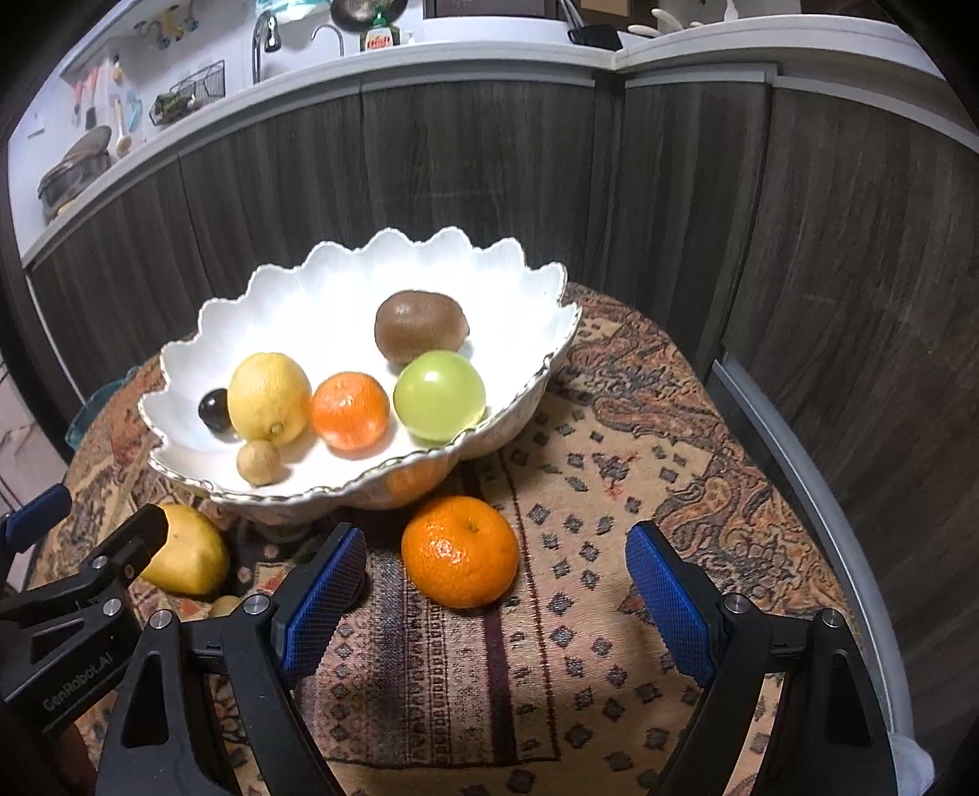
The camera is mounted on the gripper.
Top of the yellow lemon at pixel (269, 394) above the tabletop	6.0 cm
